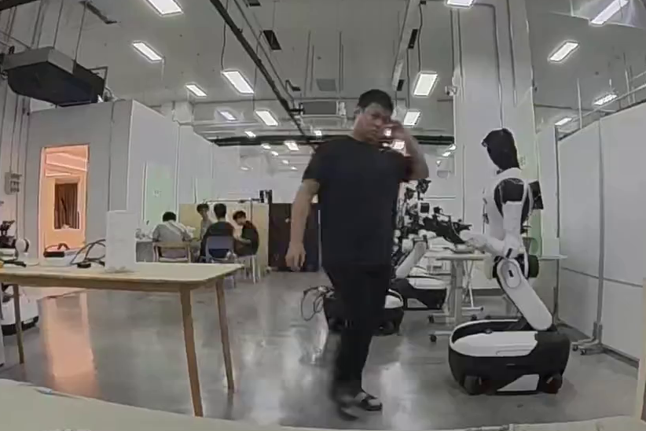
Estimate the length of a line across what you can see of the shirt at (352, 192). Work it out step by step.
Real size ~ 65.3 cm
Edge pixels: (337, 264), (363, 142)
Size in the image = sqrt((363 - 337)**2 + (264 - 142)**2) = 125 px
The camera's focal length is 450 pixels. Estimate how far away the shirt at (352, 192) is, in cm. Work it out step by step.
Distance from the camera = focal length * real size / size in the image = 450 * 65.3 / 125 = 235.1 cm
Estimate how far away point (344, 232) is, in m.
2.312
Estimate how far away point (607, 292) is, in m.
3.005
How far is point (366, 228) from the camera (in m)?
2.309
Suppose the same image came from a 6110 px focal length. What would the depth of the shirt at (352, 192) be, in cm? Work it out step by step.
Distance from the camera = focal length * real size / size in the image = 6110 * 65.3 / 125 = 3191.9 cm
